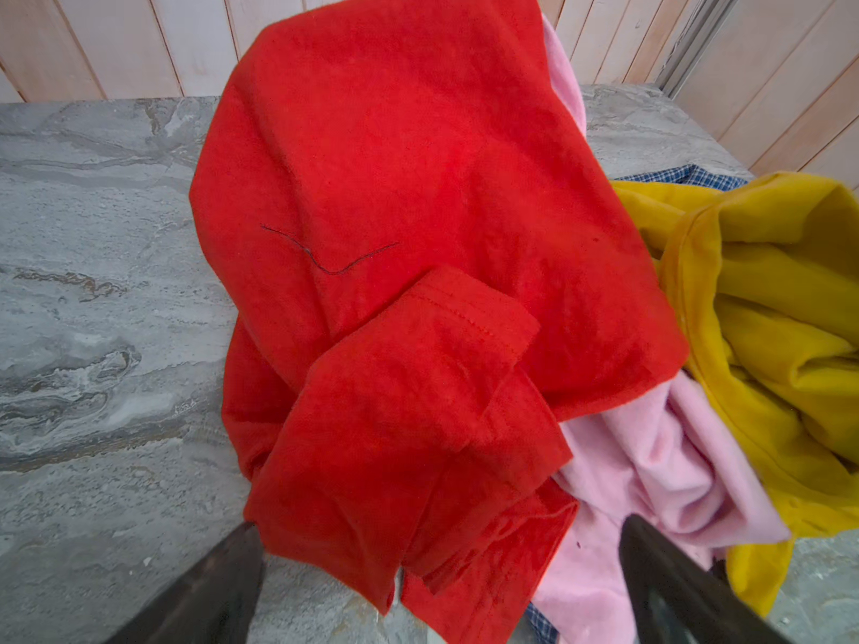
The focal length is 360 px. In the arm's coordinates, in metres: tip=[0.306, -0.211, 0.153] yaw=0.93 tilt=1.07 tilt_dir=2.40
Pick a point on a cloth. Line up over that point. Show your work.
Cloth: at (788, 273)
Spot straight below the gripper: (410, 558)
Error right in the picture ~ 0.159 m
Error up in the picture ~ 0.099 m
Picture right, in the arm's axes = (cos(yaw), sin(yaw)) = (cos(0.93), sin(0.93)) = (0.598, 0.802)
Picture up, in the arm's axes = (-sin(yaw), cos(yaw)) = (-0.802, 0.598)
Move = error right * picture right + error up * picture up = 0.159 * (0.598, 0.802) + 0.099 * (-0.802, 0.598) = (0.016, 0.187) m
Target = tip + move = (0.306, -0.211) + (0.016, 0.187) = (0.322, -0.024) m
Distance to move = sqrt(0.016**2 + 0.187**2) = 0.188 m
Lined up already (within 0.02 m)? 0.188 >= 0.02, so no
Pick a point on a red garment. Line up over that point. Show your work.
Red garment: at (423, 247)
Spot straight below the gripper: (410, 558)
Error right in the picture ~ -0.004 m
Error up in the picture ~ 0.111 m
Picture right, in the arm's axes = (cos(yaw), sin(yaw)) = (cos(0.93), sin(0.93)) = (0.598, 0.802)
Picture up, in the arm's axes = (-sin(yaw), cos(yaw)) = (-0.802, 0.598)
Move = error right * picture right + error up * picture up = -0.004 * (0.598, 0.802) + 0.111 * (-0.802, 0.598) = (-0.091, 0.063) m
Target = tip + move = (0.306, -0.211) + (-0.091, 0.063) = (0.215, -0.148) m
Distance to move = sqrt((-0.091)**2 + 0.063**2) = 0.111 m
Lined up already (within 0.02 m)? 0.111 >= 0.02, so no
